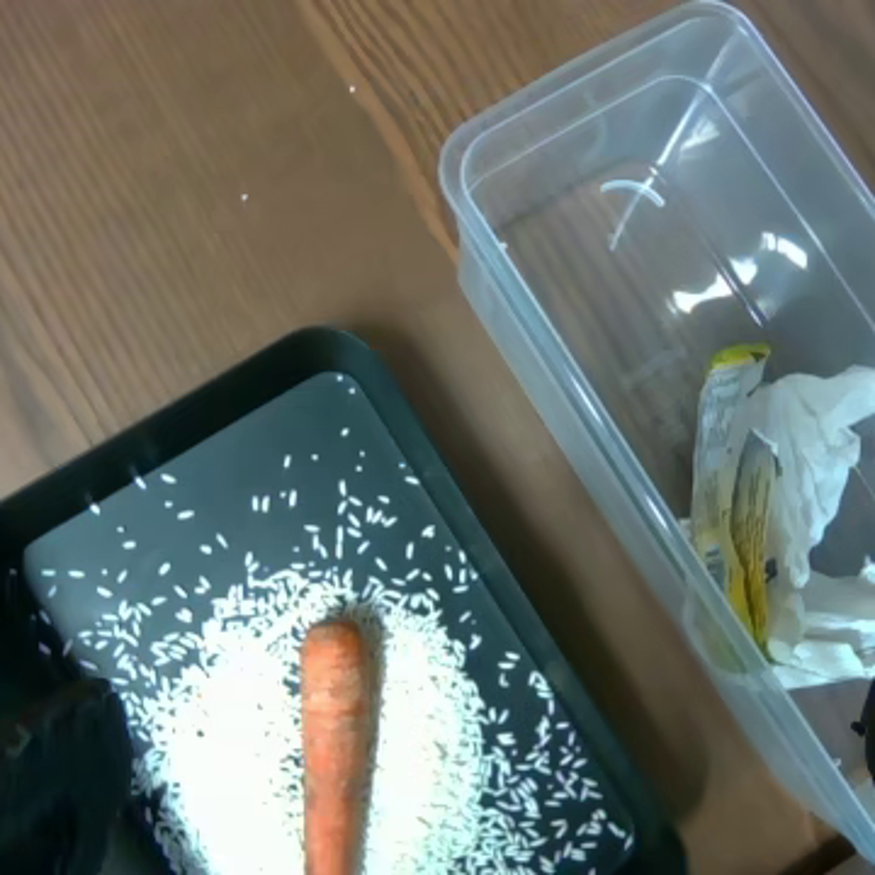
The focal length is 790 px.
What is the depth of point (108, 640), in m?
0.325
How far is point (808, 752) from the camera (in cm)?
26.1
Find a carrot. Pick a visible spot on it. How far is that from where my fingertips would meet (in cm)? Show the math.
Where the fingertips would meet: pixel (482, 718), depth ~ 9.5 cm
Carrot: pixel (336, 696), depth ~ 31.1 cm
Forward = object depth - fingertip depth = 31.1 - 9.5 = 21.6 cm
Right of the fingertips ~ -6.0 cm
Down from the fingertips ~ 6.8 cm
Straight-line distance = sqrt(forward**2 + right**2 + down**2) = sqrt(21.6**2 + (-6.0)**2 + 6.8**2) = 23.4 cm
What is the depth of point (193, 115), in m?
0.358
